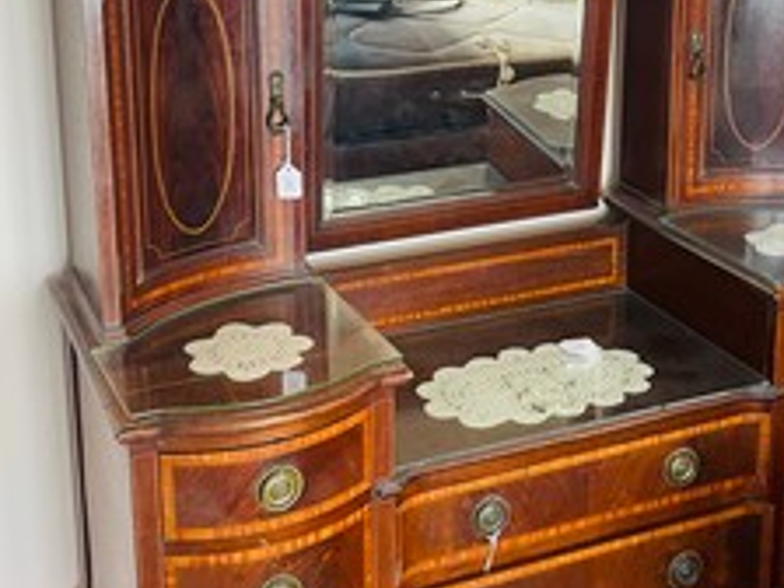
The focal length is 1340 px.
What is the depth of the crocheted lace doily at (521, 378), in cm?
197.1
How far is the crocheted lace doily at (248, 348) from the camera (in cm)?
173.4
